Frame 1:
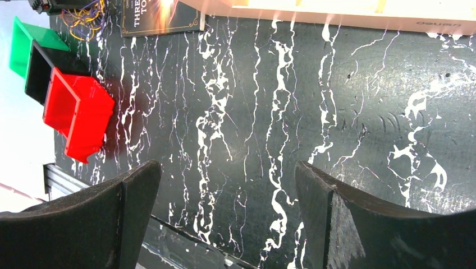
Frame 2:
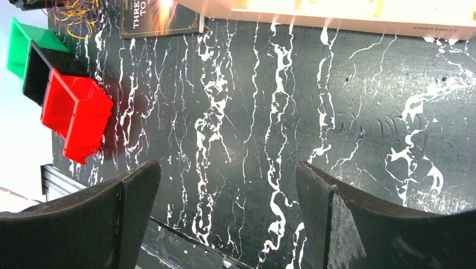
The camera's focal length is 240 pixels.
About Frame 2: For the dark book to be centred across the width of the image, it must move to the right.
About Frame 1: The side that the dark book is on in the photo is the left.
